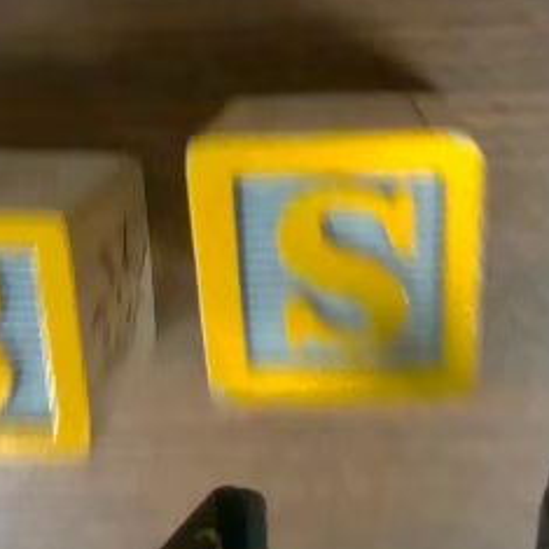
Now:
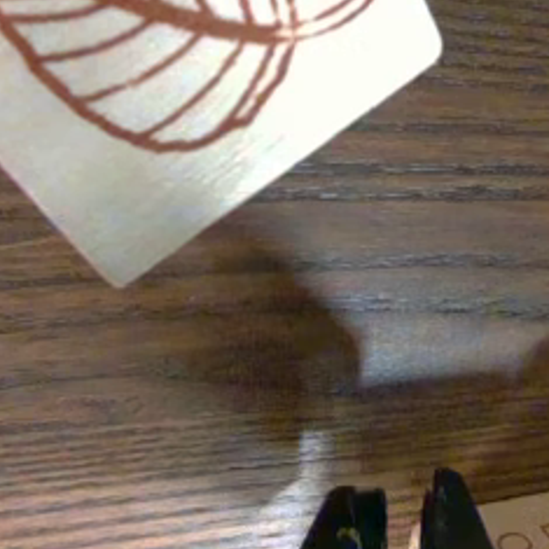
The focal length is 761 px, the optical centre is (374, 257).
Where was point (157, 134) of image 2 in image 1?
out of view
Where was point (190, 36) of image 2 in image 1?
out of view
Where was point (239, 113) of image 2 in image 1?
out of view
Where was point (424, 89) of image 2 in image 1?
out of view
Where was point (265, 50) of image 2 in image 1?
out of view
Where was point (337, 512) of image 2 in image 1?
on the gripper
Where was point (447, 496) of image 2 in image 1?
on the gripper
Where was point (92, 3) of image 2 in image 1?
out of view
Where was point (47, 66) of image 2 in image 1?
out of view
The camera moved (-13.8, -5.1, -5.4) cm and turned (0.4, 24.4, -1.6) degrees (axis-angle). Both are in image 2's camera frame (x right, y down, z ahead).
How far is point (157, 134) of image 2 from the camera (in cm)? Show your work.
Same point in image 1: out of view, so can't triangulate
Depth ≈ 5.2 cm
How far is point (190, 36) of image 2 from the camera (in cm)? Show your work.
Same point in image 1: out of view, so can't triangulate
Depth ≈ 5.0 cm
